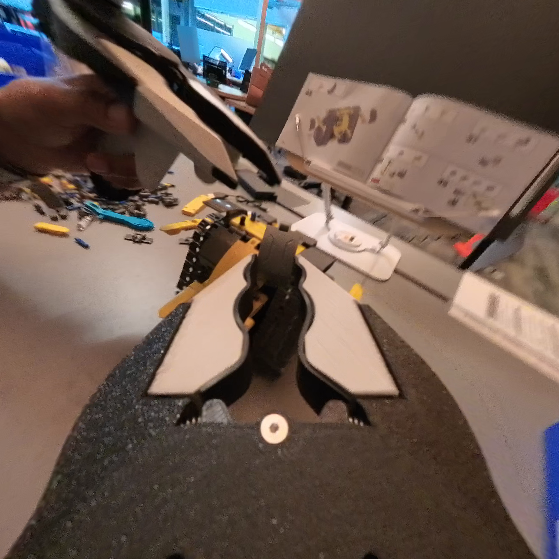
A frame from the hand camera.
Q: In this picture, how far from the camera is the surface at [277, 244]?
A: 6.1in
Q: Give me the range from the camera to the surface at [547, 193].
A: 45.5in
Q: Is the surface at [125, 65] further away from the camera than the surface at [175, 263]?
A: no
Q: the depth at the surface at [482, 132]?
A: 11.6in
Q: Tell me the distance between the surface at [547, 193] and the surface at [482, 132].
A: 54.6in
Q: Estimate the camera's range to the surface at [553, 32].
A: 10.4in
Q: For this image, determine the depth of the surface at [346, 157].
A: 14.7in
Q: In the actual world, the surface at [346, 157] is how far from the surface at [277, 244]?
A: 11.8in
